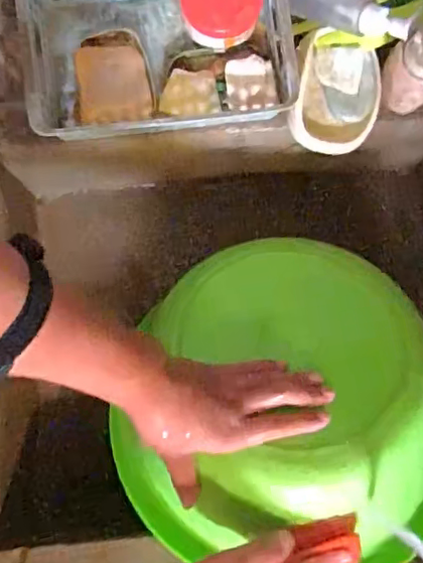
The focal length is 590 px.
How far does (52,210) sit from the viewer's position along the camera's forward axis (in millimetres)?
796

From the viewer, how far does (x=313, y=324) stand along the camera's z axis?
0.584 m

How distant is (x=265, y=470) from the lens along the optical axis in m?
0.512

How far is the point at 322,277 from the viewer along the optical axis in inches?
23.78

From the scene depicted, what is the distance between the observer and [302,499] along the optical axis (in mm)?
512

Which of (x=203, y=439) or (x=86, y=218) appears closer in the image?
(x=203, y=439)

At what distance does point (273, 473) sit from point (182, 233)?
420 millimetres

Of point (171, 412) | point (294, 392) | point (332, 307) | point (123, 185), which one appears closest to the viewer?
point (171, 412)

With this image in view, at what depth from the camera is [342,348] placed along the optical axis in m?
0.566

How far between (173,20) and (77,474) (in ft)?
1.603

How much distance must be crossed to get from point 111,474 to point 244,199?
398 millimetres

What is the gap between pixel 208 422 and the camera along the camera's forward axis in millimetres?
486

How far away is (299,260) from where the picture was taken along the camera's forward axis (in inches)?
24.29

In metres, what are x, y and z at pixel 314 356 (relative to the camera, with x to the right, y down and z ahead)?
(0.098, 0.068, 0.567)

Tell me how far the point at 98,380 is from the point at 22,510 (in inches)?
10.46

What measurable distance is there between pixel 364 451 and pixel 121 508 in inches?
10.18

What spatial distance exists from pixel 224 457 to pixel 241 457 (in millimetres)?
15

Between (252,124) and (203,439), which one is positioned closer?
(203,439)

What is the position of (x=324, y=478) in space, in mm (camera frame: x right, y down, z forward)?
(94, 160, 505)

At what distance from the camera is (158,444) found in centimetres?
48.3

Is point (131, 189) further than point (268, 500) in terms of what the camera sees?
Yes

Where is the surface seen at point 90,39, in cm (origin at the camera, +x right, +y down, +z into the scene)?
(-12.9, -25.8, 60.3)

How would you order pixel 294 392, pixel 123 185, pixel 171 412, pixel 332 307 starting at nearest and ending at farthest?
pixel 171 412, pixel 294 392, pixel 332 307, pixel 123 185
